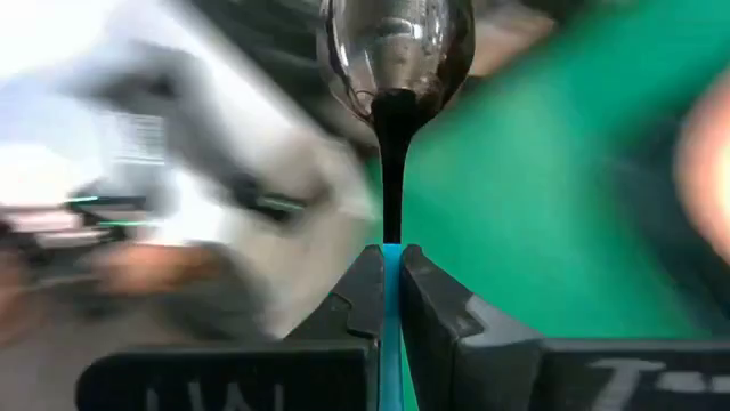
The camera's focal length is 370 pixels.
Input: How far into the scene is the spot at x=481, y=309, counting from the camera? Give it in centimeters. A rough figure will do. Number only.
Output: 7
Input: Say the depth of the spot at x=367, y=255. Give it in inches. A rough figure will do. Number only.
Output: 4
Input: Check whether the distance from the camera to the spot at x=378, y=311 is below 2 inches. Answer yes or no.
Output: No
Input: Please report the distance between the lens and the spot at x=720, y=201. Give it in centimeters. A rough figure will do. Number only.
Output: 20
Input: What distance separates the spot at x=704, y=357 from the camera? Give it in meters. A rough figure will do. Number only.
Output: 0.03
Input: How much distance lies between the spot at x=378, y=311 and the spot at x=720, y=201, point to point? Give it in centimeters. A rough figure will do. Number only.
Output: 24
